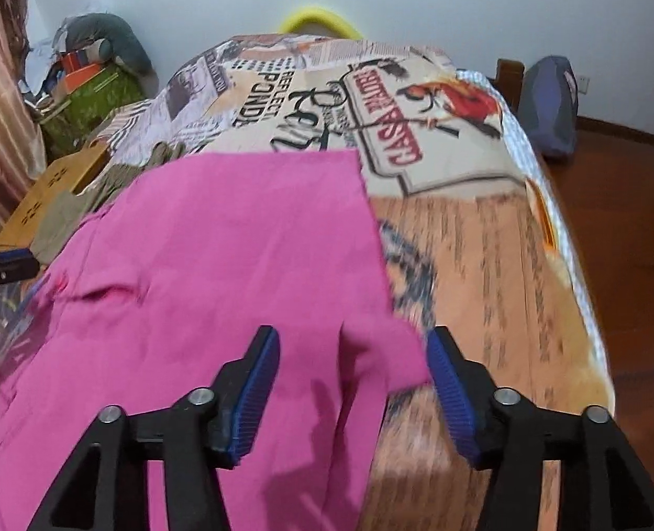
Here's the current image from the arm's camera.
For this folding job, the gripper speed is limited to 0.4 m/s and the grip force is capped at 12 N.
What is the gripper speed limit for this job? 0.4 m/s
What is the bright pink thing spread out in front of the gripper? It is a piece of pink cloth that looks like a garment.
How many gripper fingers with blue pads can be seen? There are two gripper fingers with blue pads.
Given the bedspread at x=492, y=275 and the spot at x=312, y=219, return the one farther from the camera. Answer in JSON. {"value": "spot at x=312, y=219"}
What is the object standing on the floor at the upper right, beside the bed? A grey and dark blue bag
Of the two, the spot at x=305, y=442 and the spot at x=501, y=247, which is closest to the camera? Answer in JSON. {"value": "spot at x=305, y=442"}
